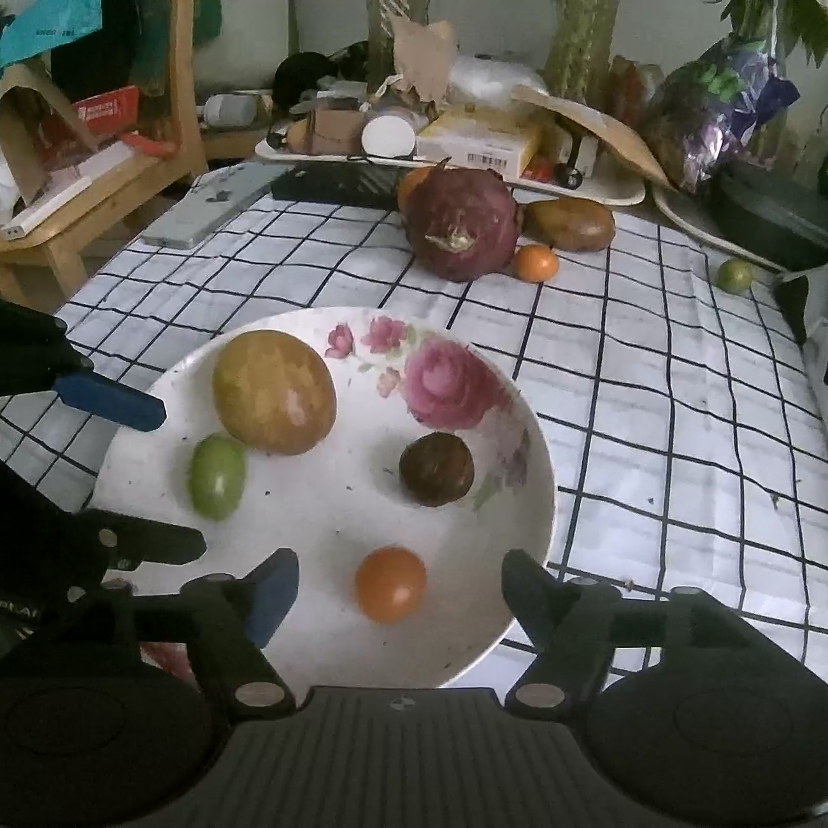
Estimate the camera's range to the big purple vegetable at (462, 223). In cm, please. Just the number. 26.5
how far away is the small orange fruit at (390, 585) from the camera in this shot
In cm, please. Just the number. 16.6
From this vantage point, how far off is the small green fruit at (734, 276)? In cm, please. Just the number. 29.8
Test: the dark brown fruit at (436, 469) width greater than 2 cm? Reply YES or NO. YES
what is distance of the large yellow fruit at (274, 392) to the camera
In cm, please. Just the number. 19.1
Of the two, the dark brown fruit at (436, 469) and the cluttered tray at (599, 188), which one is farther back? cluttered tray
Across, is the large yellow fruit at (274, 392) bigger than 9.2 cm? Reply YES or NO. NO
